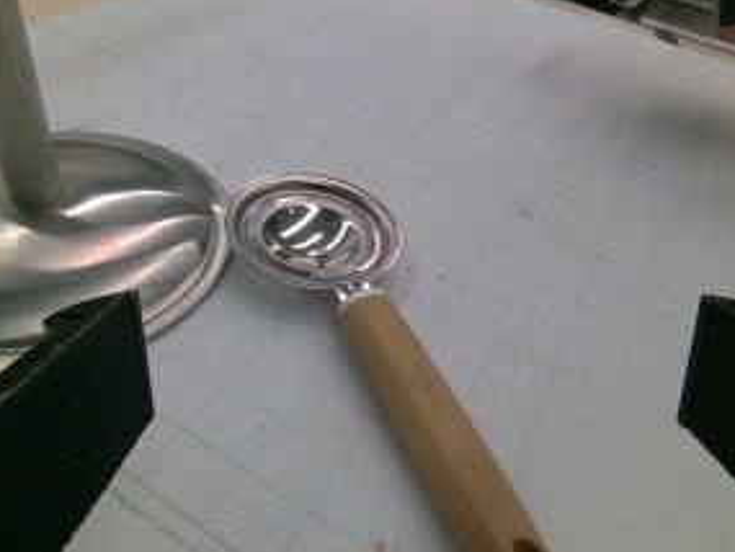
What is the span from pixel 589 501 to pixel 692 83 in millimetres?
427

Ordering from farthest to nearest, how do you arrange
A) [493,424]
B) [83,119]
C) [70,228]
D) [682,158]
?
[682,158] > [83,119] > [70,228] > [493,424]

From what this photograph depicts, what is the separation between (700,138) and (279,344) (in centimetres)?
34.7

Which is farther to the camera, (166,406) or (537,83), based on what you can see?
(537,83)

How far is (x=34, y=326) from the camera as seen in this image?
7.35 inches

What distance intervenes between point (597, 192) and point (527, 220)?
60 mm

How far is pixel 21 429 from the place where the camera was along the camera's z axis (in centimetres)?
6.2

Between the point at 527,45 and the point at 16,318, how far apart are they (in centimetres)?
44.2

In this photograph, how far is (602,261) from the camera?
0.885 feet

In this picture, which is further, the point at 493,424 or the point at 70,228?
the point at 70,228

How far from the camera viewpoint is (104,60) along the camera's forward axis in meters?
0.340

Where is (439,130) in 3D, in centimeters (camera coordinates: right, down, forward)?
(4.4, -8.8, 34.1)

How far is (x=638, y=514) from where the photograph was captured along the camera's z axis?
0.175 meters

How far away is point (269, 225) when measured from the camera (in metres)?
0.236

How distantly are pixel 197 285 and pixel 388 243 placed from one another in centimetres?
8.0

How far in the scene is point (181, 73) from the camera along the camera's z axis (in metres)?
0.343

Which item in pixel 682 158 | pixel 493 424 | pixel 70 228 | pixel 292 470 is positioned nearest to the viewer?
pixel 292 470

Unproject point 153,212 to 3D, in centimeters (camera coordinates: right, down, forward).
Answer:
(-9.2, -2.7, 24.0)

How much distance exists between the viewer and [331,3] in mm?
480

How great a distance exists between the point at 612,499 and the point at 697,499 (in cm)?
3.1

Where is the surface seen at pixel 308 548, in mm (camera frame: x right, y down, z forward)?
(-16, 75, 153)

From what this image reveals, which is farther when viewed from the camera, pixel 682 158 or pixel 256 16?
pixel 256 16

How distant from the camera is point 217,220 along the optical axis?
0.803 feet
